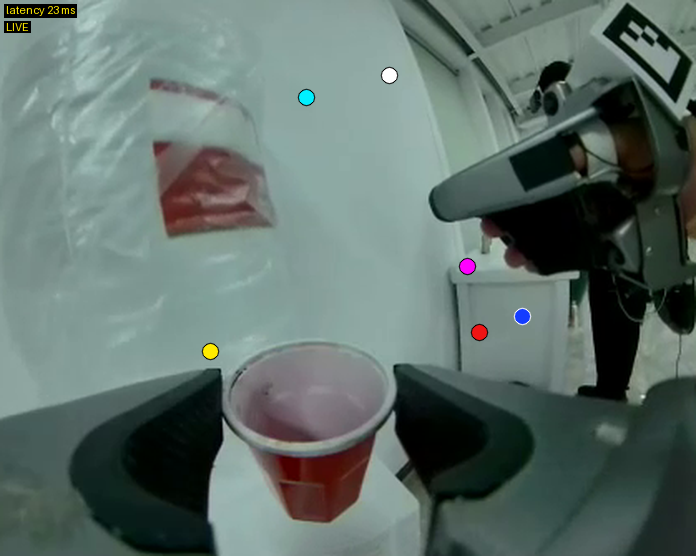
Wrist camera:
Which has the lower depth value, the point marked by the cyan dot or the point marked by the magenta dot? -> the point marked by the cyan dot
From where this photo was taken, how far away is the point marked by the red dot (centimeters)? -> 113.8 centimeters
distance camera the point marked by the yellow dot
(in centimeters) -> 42.0 centimeters
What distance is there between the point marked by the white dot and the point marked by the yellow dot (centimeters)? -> 127.9 centimeters
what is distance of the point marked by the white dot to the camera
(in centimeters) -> 94.4 centimeters
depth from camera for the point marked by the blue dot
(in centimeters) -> 101.3 centimeters
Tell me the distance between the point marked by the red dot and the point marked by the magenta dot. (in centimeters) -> 31.3 centimeters
